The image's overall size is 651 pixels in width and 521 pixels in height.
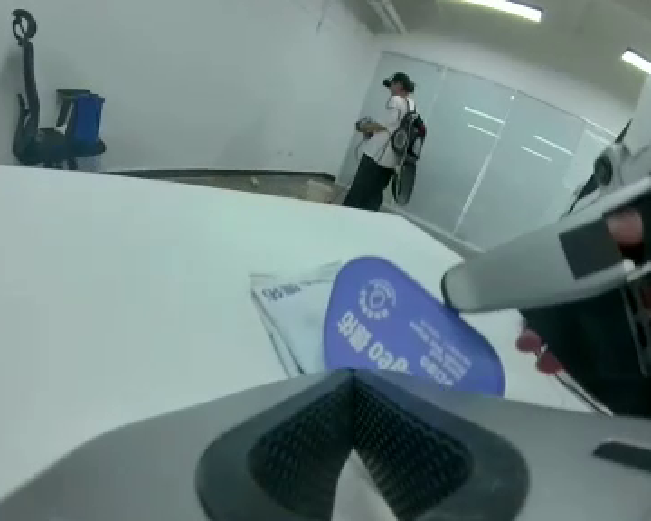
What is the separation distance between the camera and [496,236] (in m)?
3.461

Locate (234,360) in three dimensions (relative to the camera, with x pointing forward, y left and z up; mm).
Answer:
(175, 61, -67)

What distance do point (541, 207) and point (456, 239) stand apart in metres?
1.315

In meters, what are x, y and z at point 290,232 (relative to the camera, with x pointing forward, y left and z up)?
(0.369, 0.048, 0.038)

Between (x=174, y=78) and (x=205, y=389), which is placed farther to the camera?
(x=174, y=78)

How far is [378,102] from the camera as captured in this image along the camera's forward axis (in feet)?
12.585

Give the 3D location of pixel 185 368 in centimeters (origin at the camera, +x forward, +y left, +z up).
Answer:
(15.7, 8.8, -6.7)

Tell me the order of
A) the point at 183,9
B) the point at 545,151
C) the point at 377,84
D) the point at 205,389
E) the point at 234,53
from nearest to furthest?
1. the point at 205,389
2. the point at 183,9
3. the point at 234,53
4. the point at 545,151
5. the point at 377,84

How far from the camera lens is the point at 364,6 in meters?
2.961

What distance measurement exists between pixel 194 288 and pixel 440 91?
4370mm

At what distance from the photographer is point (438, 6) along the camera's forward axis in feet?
9.433

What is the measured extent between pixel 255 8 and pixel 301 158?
79.10 inches

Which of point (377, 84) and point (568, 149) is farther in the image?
point (377, 84)

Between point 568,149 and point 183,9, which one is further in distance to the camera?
point 568,149

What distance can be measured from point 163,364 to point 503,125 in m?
4.308

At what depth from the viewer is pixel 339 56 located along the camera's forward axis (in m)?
3.185

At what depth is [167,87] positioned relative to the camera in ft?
6.093

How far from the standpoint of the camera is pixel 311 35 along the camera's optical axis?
2667mm

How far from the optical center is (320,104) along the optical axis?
3439 mm

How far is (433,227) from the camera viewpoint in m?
3.920

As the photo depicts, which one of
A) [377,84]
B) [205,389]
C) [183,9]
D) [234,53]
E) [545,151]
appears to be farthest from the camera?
[377,84]

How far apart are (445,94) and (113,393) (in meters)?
4.443

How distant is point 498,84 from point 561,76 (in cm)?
93.2
